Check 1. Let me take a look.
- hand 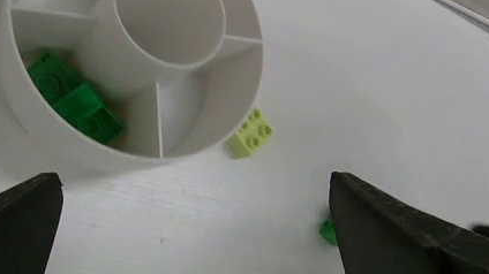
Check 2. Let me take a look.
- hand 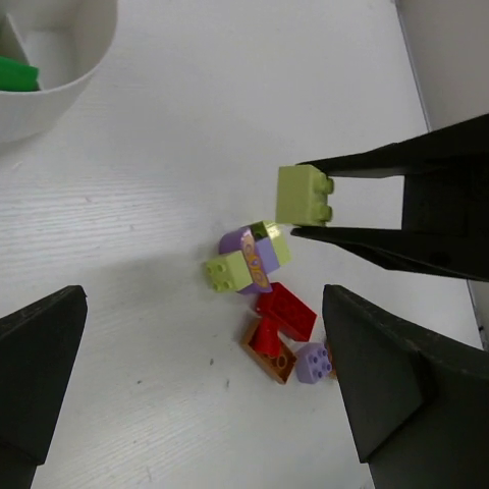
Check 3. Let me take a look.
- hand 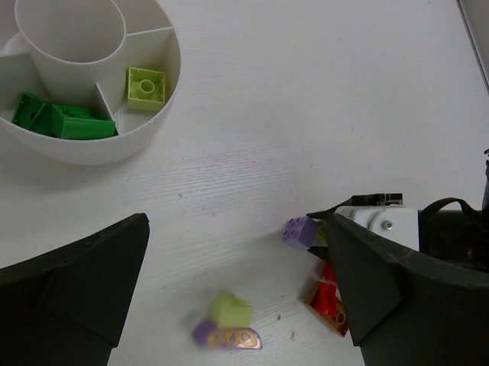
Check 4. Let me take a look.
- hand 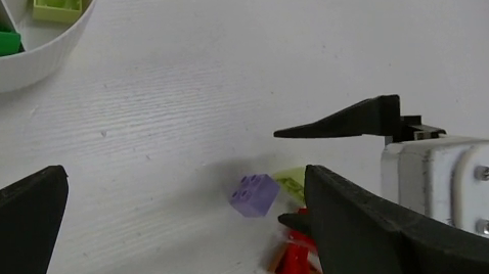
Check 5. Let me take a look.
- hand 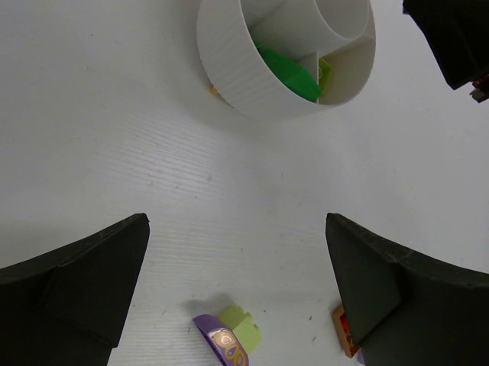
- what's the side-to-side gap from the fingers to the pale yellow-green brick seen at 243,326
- right: 3 mm
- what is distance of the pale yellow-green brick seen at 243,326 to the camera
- about 267 mm
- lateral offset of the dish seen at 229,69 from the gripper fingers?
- left: 7 mm
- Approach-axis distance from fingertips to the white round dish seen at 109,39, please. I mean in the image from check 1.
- about 95 mm
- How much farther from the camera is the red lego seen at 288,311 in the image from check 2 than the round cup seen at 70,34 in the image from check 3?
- 161 mm
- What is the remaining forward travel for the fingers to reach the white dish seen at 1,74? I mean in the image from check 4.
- about 91 mm
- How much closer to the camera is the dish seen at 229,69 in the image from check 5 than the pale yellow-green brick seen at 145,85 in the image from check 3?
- 42 mm
